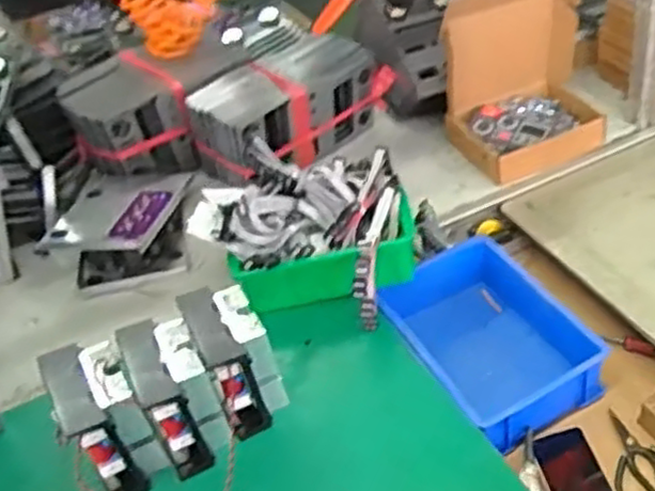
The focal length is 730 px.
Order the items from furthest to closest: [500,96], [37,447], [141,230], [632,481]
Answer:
1. [500,96]
2. [141,230]
3. [37,447]
4. [632,481]

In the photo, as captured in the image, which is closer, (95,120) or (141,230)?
(141,230)

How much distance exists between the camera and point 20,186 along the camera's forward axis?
1167 mm

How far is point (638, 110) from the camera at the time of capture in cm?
119.1

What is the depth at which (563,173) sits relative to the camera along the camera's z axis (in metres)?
1.152

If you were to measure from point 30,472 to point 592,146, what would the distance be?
91.2 cm

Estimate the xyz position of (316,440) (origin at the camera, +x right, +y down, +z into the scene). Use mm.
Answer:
(-10, 226, 846)

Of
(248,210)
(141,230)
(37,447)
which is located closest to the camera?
(37,447)

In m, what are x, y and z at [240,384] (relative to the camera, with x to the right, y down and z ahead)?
(-0.090, 0.157, 0.840)

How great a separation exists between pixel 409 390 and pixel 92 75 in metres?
0.824

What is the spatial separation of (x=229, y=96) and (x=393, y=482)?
2.345 feet

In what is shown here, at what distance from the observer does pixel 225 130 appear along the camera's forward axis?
1.206 m

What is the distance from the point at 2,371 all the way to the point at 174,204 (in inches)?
12.91

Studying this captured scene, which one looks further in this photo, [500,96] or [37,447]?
[500,96]

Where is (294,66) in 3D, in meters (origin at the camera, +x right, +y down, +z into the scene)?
(-0.041, -0.293, 1.317)

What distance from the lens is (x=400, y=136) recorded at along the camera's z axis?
1358mm

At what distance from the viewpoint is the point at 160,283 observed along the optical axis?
1.128m

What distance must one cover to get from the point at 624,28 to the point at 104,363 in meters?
1.033

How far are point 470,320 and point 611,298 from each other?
0.666ft

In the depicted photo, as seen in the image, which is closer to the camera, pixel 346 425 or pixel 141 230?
pixel 346 425

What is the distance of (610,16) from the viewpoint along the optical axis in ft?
4.218

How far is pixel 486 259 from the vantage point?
3.413 ft

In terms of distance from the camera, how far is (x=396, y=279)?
3.253ft
